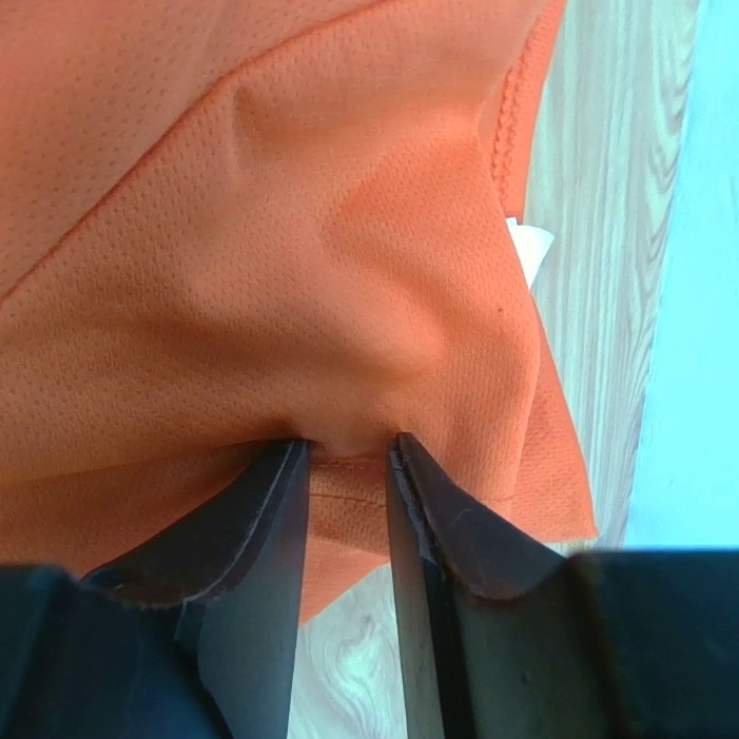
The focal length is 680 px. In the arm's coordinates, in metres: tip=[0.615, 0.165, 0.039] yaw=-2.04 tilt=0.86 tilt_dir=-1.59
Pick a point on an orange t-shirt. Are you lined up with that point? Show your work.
Orange t-shirt: pixel (97, 238)
Going straight down, the gripper lands at: (345, 444)
Offset right in the picture ≈ -0.042 m
Offset up in the picture ≈ 0.057 m
Picture right, in the arm's axes = (cos(yaw), sin(yaw)) = (cos(-2.04), sin(-2.04)) = (-0.452, -0.892)
Picture up, in the arm's axes = (-sin(yaw), cos(yaw)) = (0.892, -0.452)
Move = offset right · picture right + offset up · picture up = -0.042 · (-0.452, -0.892) + 0.057 · (0.892, -0.452) = (0.070, 0.012) m
Goal = tip + move = (0.615, 0.165) + (0.070, 0.012) = (0.685, 0.177) m
Distance to move = √(0.070² + 0.012²) = 0.071 m
Lined up (within 0.02 m)? 0.071 ≥ 0.02, so no
